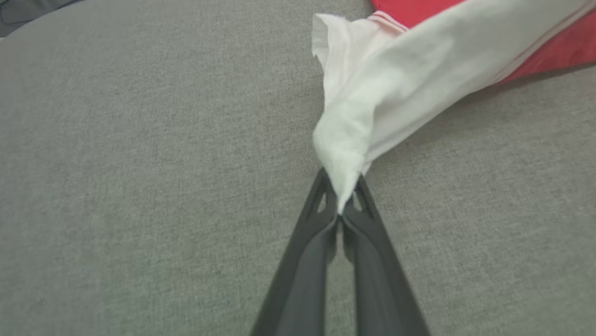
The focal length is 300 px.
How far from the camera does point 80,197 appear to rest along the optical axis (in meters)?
0.173

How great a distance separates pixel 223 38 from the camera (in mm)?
219

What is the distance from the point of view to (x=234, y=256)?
0.471 ft

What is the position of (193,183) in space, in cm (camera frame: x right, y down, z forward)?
(-5.5, 0.8, 16.4)

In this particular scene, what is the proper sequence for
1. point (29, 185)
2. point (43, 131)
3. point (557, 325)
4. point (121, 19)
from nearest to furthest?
point (557, 325)
point (29, 185)
point (43, 131)
point (121, 19)

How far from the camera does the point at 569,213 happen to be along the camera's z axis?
5.01 inches

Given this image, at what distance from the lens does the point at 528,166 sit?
0.139m

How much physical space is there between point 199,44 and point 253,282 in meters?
0.173

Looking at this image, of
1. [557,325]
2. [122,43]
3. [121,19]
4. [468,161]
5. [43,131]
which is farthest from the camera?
[121,19]

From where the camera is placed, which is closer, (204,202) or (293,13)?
(204,202)

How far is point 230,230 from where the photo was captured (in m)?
0.149

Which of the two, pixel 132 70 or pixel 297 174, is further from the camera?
pixel 132 70

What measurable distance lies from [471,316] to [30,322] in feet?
0.651

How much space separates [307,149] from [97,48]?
0.657ft

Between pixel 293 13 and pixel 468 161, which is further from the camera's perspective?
pixel 293 13

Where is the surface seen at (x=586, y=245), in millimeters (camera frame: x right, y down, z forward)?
(132, 36, 121)

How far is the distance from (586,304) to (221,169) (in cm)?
18.2

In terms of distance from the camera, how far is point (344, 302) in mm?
128

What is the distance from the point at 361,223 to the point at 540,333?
0.348 feet

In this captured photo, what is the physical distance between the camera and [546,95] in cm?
15.5

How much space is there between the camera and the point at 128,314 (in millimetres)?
140

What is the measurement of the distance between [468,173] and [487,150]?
0.018 meters

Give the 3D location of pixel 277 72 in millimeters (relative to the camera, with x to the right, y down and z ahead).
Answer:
(-13, -62, 193)
